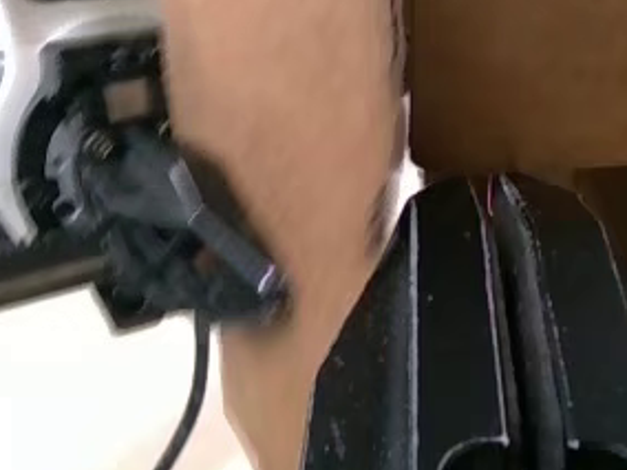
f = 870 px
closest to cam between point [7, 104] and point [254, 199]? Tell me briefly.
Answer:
That would be point [254, 199].
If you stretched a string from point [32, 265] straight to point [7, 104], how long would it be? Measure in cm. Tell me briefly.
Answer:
Roughly 3.7cm in a straight line.
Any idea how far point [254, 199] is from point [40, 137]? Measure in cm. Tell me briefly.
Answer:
Approximately 8.4cm.
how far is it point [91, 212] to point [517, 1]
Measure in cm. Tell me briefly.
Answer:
~11.5cm
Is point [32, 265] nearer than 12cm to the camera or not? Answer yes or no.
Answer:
No
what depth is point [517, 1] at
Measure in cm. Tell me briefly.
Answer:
Close to 8.2cm.
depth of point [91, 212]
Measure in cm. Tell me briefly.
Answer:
Close to 17.7cm.
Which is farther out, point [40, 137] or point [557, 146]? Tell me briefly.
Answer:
The more distant is point [40, 137].
